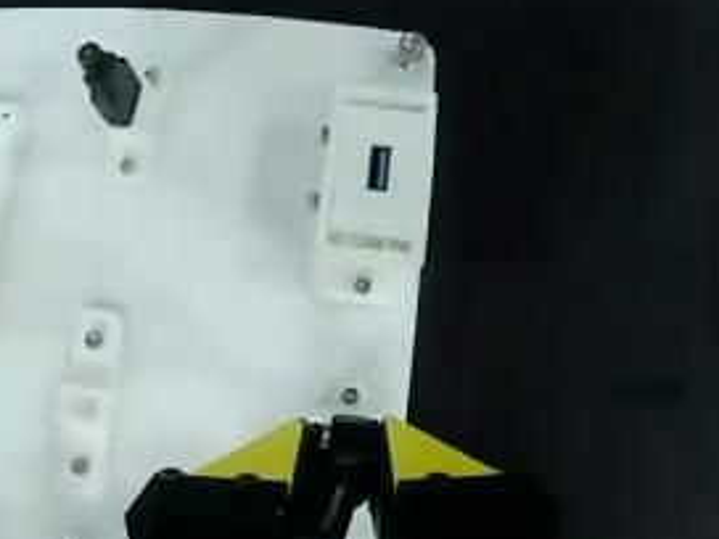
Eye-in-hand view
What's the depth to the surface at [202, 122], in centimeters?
The camera is 17 cm from the surface at [202, 122].
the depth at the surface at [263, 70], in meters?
Roughly 0.17 m.
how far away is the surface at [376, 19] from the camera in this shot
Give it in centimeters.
Around 19 cm.
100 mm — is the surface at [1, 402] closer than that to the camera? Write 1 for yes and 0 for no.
0
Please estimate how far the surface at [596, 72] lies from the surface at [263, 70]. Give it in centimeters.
Close to 12 cm.
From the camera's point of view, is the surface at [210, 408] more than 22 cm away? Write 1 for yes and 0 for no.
0
